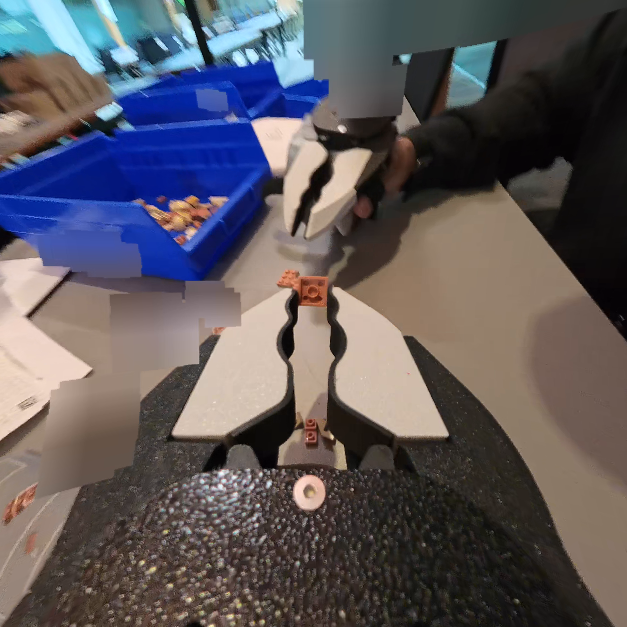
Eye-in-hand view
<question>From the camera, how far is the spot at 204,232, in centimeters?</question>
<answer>Around 27.3 cm</answer>
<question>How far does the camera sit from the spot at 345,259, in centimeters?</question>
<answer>Around 29.4 cm</answer>
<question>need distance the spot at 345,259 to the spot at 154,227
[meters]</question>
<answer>Around 0.186 m</answer>
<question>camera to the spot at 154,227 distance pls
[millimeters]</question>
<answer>Around 232 mm</answer>
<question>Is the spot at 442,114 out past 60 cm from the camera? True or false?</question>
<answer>False</answer>
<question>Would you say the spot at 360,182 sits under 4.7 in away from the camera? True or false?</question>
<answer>False</answer>
